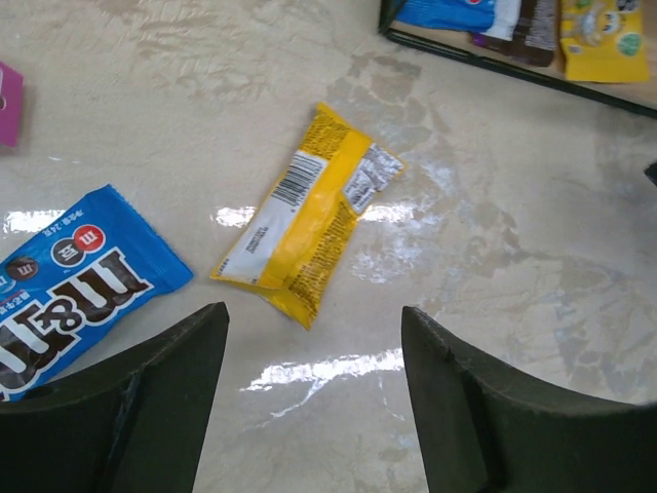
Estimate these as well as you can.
State the lateral offset of the blue packet @ (99, 262) with respect to the gripper tips. (Unit: cm)
left by 10.5

Would a 7 cm advance of the TCP along its approach vector fall short of the blue packet @ (99, 262)?
No

Tell me the gap between the fingertips and the yellow packet @ (283, 259). (Unit: cm) Leave out the unit.
6.4

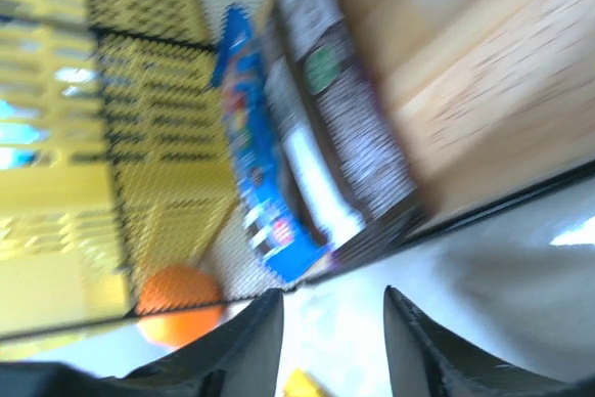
State the lateral offset of the blue packet @ (284, 245) with respect to the gripper tips. (Unit: cm)
left by 2.3

Would a 2 cm advance of the TCP along its approach vector fall short of the blue packet @ (284, 245)?
Yes

